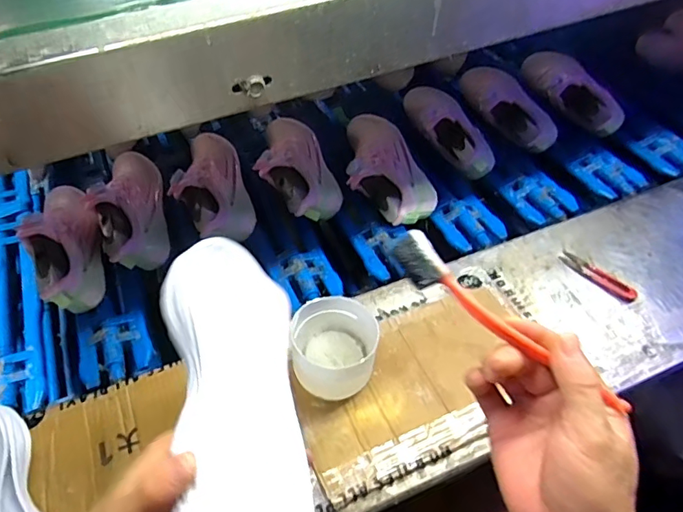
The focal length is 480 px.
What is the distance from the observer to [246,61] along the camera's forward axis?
14.32 inches

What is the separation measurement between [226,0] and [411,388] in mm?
434

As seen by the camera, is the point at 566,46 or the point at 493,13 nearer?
the point at 493,13

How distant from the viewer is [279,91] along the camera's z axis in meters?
0.394

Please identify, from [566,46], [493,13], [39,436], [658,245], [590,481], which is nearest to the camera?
[590,481]

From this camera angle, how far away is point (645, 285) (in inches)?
26.38

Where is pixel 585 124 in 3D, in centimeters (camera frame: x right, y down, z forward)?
(42.9, -23.3, 88.5)

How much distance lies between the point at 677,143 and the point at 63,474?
3.447 feet

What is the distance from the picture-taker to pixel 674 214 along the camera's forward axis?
0.754 meters

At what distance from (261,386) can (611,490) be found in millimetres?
215

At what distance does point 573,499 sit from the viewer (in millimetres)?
278

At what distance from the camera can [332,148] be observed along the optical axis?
0.949 m

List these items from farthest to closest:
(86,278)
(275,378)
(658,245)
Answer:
(658,245)
(86,278)
(275,378)

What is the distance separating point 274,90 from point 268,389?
239mm

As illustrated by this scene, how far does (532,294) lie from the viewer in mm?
655

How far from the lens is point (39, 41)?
0.305m

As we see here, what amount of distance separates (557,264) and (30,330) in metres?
0.735

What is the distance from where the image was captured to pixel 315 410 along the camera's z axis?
0.534m

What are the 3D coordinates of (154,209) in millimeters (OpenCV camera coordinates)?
(-289, -71, 711)

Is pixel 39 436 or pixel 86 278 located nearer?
pixel 39 436

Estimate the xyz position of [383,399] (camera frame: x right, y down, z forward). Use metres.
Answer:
(0.046, 0.163, 0.548)

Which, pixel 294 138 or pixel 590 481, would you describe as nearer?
pixel 590 481

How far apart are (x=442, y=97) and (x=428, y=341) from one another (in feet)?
1.618
